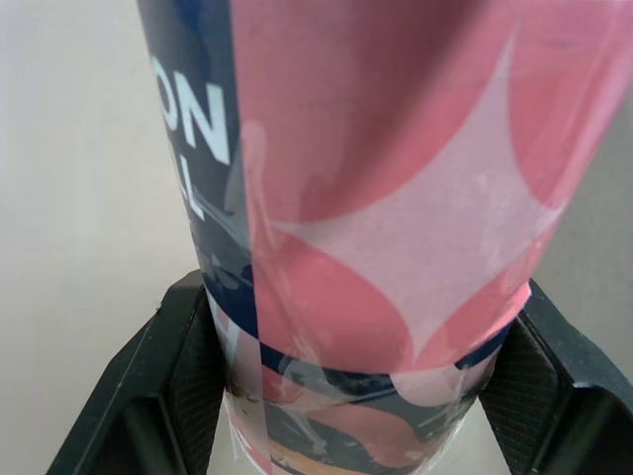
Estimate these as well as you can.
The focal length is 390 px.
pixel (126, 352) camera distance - 6.2 centimeters
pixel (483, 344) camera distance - 6.2 centimeters
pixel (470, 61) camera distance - 4.2 centimeters
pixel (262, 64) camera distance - 4.2 centimeters
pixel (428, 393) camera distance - 6.2 centimeters
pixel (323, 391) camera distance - 6.0 centimeters
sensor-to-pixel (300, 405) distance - 6.3 centimeters
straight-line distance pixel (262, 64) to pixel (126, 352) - 4.9 centimeters
